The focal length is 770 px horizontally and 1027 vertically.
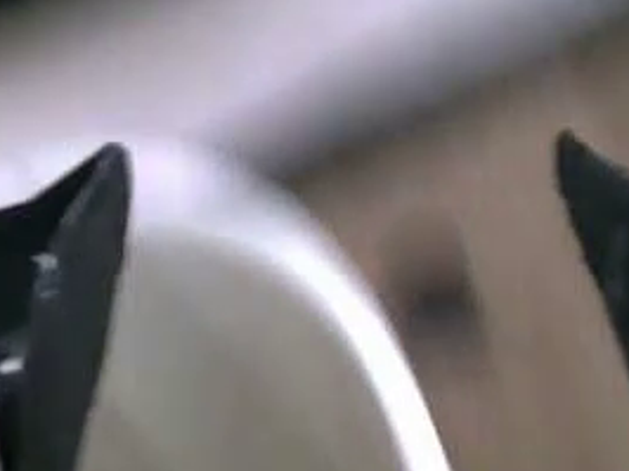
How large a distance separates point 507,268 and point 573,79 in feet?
0.435

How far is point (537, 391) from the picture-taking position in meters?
0.477

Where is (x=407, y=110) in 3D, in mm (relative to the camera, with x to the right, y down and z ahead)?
(72, -73, 603)

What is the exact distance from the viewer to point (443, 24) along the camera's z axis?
0.590 meters

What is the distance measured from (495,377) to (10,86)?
1.140ft

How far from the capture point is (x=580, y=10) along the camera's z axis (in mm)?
605

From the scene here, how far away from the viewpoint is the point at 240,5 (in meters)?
0.521

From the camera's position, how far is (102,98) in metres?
0.529

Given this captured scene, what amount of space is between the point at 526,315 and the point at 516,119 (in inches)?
4.89

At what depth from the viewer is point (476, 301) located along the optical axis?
516 mm

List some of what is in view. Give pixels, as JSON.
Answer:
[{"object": "trash bin", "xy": [367, 415]}]

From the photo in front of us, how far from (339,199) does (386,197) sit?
0.036 meters

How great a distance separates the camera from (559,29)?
602 millimetres

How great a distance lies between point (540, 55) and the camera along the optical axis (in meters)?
0.596

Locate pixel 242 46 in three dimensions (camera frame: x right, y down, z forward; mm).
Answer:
(-52, -101, 541)
